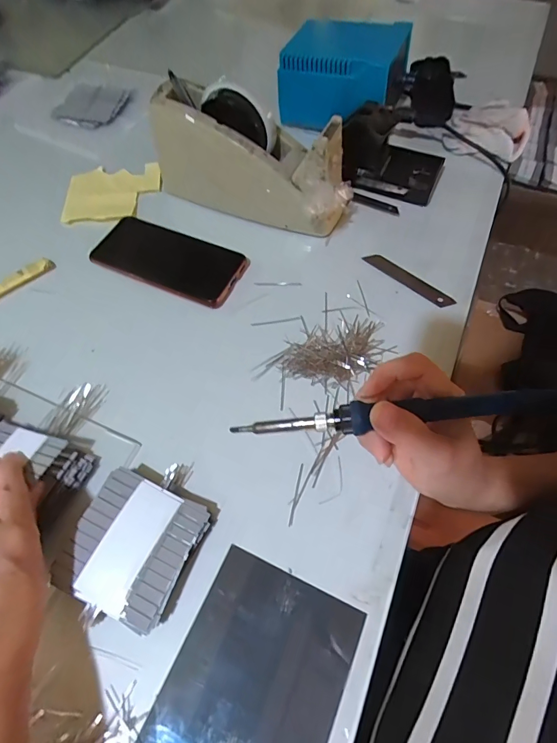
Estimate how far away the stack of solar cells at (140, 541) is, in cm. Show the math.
Edge pixels: (160, 487), (96, 609)
Physical size parallel to the image plane ~ 10.0 cm
Size in pixels = sqrt((160 - 96)**2 + (609 - 487)**2) = 138 px
Focal length ~ 400 px
Depth = focal length * physical size / size in pixels = 400 * 10.0 / 138 = 29.0 cm
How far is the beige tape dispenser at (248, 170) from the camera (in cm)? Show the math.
Edge pixels: (153, 139), (340, 180)
Physical size parallel to the image plane ~ 21.0 cm
Size in pixels = sqrt((340 - 153)**2 + (180 - 139)**2) = 191 px
Depth = focal length * physical size / size in pixels = 400 * 21.0 / 191 = 44.0 cm
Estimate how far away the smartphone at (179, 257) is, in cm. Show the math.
Edge pixels: (106, 235), (236, 284)
Physical size parallel to the image plane ~ 15.1 cm
Size in pixels = sqrt((236 - 106)**2 + (284 - 235)**2) = 139 px
Depth = focal length * physical size / size in pixels = 400 * 15.1 / 139 = 43.5 cm
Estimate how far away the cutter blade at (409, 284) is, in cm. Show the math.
Edge pixels: (368, 256), (450, 305)
Physical size parallel to the image plane ~ 10.2 cm
Size in pixels = sqrt((450 - 368)**2 + (305 - 256)**2) = 96 px
Depth = focal length * physical size / size in pixels = 400 * 10.2 / 96 = 42.5 cm
